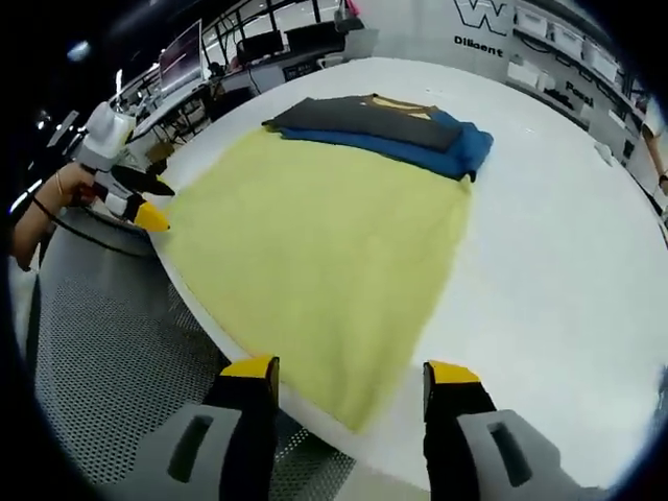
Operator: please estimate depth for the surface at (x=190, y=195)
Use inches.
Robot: 10.0
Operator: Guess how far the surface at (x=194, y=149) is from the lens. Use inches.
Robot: 14.0
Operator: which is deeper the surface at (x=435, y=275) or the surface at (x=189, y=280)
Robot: surface at (x=189, y=280)
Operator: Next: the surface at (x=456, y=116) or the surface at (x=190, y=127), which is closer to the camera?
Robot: surface at (x=456, y=116)
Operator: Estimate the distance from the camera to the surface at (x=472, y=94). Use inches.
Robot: 14.8
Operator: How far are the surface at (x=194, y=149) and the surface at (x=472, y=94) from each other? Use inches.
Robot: 27.0
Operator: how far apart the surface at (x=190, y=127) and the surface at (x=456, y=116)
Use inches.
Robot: 160.6
